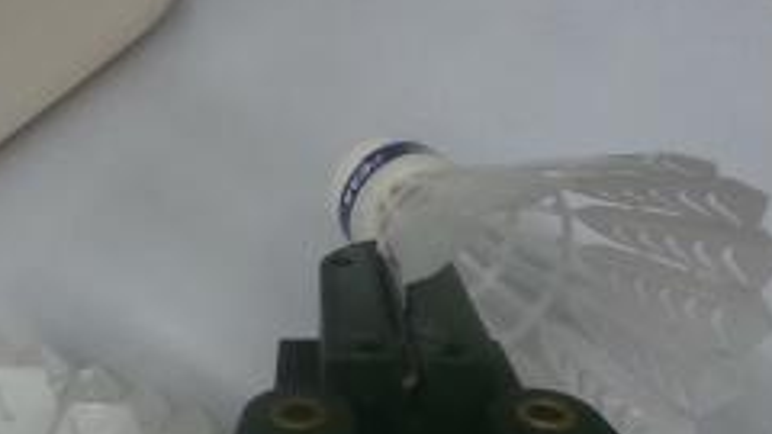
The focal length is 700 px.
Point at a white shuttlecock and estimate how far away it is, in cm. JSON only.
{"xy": [615, 258], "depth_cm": 12.9}
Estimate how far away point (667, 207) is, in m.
0.122
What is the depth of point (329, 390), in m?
0.078
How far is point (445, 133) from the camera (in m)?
0.187
